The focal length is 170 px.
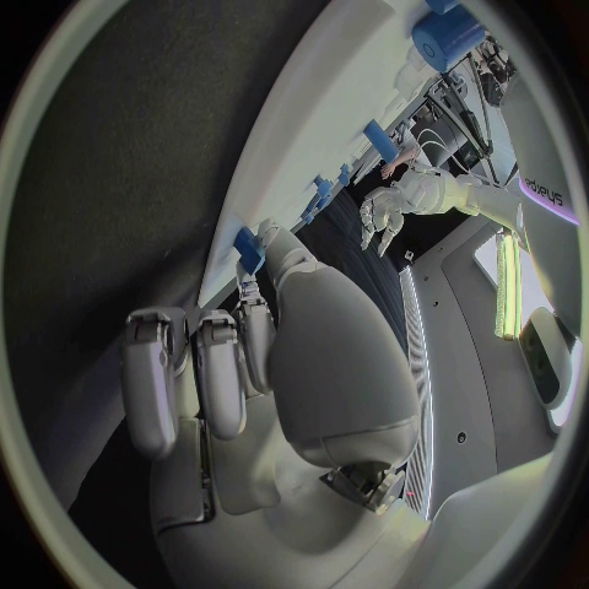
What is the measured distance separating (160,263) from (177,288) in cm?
3.9

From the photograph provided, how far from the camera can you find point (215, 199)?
76 millimetres

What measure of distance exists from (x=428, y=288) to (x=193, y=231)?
9.512 feet

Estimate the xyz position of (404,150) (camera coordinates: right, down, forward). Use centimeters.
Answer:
(108.8, -109.8, 110.6)

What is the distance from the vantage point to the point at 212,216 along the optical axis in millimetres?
85

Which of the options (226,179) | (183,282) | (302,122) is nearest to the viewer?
(302,122)

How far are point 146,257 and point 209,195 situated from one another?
3.7cm

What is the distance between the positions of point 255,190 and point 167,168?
4.4cm

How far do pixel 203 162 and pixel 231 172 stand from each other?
0.069 feet

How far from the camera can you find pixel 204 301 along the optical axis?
16.8 cm

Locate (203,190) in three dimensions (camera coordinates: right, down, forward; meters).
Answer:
(-0.039, -0.038, 0.063)

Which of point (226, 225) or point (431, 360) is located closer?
point (226, 225)

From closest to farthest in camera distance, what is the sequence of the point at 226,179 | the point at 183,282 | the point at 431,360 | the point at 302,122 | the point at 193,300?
the point at 302,122 < the point at 226,179 < the point at 183,282 < the point at 193,300 < the point at 431,360

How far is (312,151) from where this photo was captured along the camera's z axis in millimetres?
79

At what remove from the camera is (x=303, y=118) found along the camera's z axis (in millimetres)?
49

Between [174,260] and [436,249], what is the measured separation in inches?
133.53

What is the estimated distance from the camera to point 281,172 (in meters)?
0.072

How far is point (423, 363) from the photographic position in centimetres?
139.2

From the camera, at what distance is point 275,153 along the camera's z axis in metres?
0.062

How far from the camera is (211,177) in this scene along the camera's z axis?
0.203 feet

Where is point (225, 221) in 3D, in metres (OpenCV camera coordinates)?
(-0.037, -0.034, 0.088)

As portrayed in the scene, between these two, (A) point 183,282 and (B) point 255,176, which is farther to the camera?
(A) point 183,282
